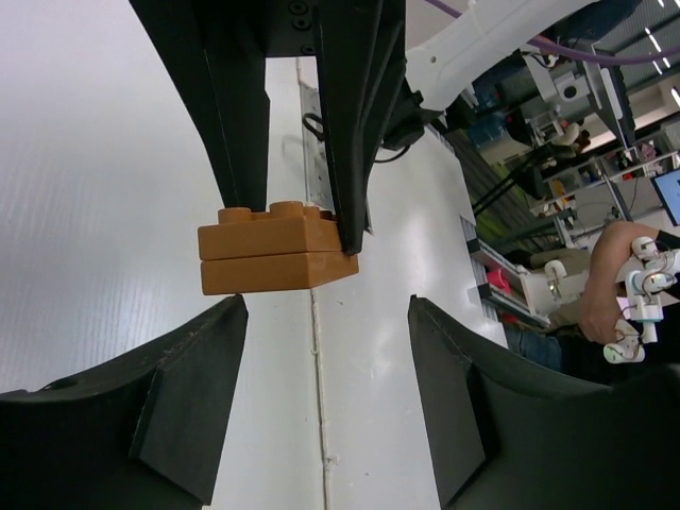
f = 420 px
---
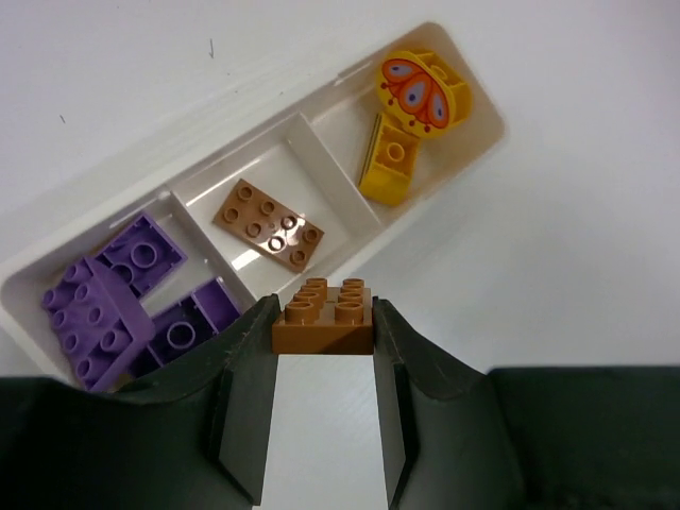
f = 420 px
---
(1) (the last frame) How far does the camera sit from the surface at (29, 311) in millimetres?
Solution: It's roughly 182mm from the lens.
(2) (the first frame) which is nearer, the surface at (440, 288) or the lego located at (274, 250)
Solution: That's the lego located at (274, 250).
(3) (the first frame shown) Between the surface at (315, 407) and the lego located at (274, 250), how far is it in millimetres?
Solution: Roughly 320mm in a straight line.
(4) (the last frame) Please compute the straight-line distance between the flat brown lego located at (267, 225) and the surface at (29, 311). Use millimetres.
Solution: roughly 128mm
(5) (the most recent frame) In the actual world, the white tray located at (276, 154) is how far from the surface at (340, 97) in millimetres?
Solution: They're about 60mm apart.
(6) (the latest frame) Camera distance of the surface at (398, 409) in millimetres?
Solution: It's about 74mm away.
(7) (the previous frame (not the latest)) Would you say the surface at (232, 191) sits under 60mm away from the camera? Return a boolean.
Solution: False
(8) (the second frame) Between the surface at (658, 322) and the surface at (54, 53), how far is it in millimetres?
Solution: The distance is about 532mm.
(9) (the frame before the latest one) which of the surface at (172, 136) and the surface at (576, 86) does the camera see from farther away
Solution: I'd go with the surface at (576, 86).
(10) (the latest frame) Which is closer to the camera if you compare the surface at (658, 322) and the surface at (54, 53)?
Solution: The surface at (54, 53), by the look of it.
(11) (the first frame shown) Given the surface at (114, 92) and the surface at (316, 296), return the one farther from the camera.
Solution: My answer is the surface at (316, 296).
